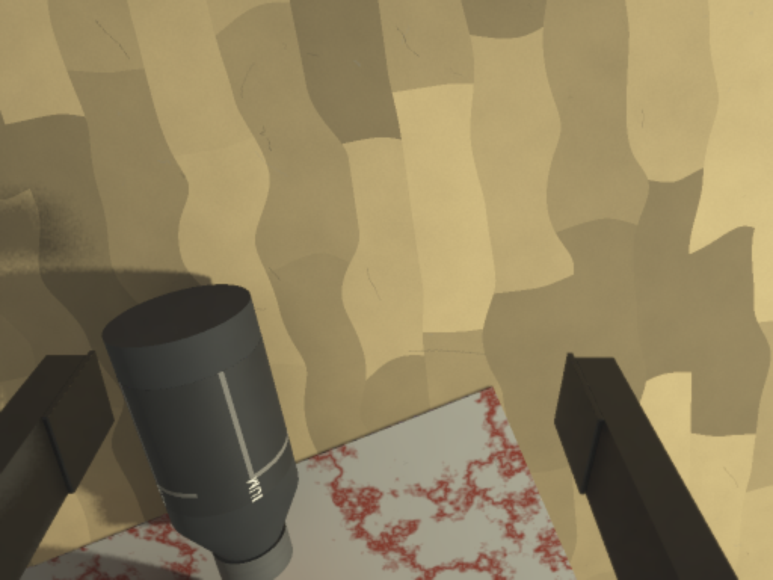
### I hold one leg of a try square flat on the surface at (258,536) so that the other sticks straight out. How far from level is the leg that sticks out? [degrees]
Approximately 49 deg.

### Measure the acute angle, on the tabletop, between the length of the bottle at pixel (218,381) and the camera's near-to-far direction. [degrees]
Approximately 5 deg.

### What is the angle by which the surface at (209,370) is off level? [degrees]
Approximately 30 deg.

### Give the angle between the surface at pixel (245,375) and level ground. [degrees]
Approximately 57 deg.

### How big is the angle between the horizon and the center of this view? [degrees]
Approximately 68 deg.

